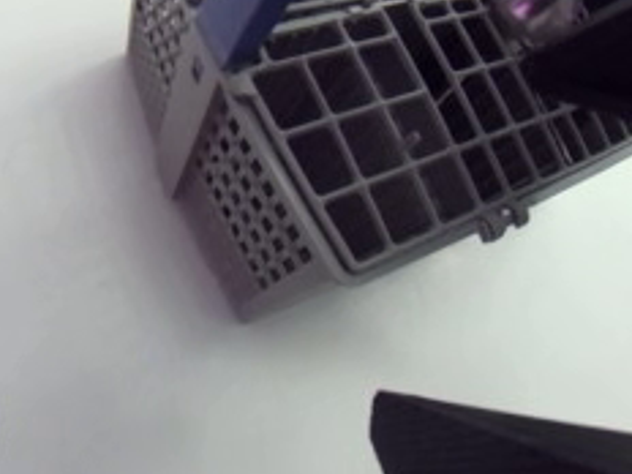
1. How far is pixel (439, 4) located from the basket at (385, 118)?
54 mm.
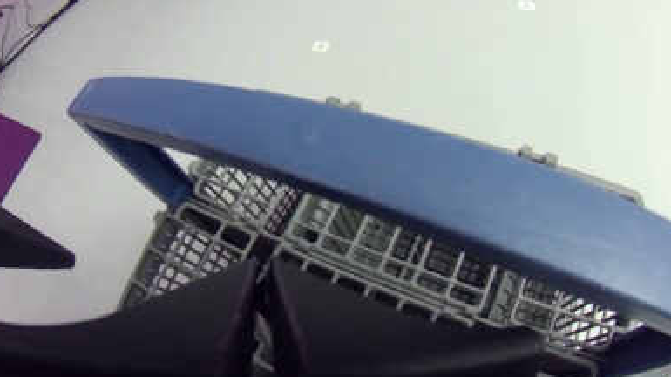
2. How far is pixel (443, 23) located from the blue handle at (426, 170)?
368 mm.
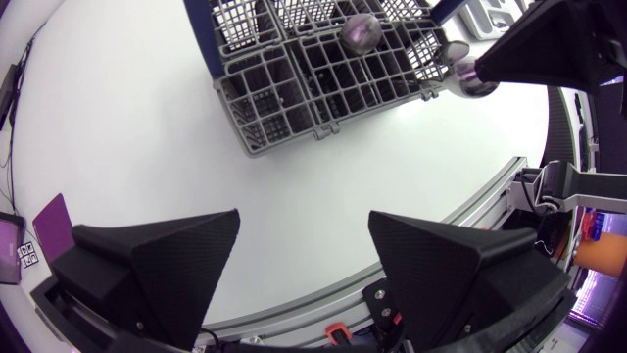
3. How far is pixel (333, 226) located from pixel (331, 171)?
73 mm.
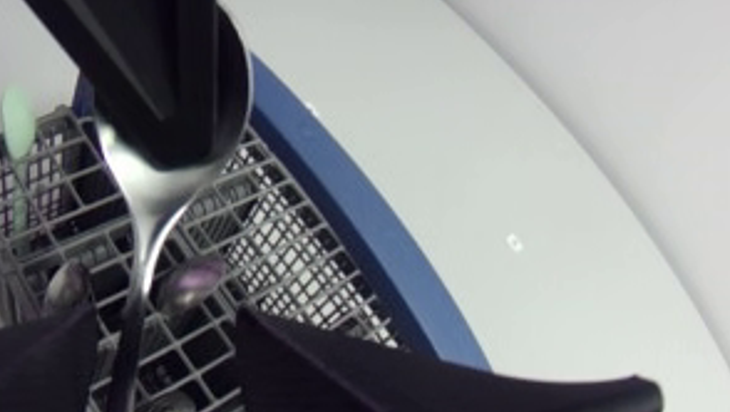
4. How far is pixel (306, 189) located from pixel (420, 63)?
524 mm.
